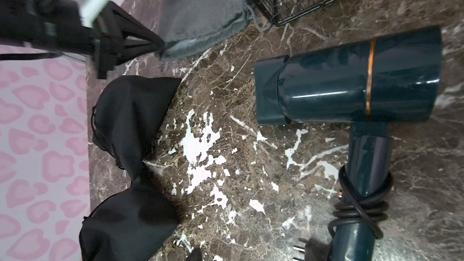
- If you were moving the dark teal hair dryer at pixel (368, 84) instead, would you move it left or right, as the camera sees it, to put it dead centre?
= left
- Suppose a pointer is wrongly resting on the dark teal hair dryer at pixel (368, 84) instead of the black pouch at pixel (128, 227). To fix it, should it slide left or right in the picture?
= left
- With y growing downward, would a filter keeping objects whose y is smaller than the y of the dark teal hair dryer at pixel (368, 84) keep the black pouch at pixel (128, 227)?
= no
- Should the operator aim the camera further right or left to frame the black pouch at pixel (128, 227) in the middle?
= left
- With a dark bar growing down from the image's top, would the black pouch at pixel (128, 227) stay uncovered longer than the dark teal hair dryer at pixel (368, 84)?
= yes
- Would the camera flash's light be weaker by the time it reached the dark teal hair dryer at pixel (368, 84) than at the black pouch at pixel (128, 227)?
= no
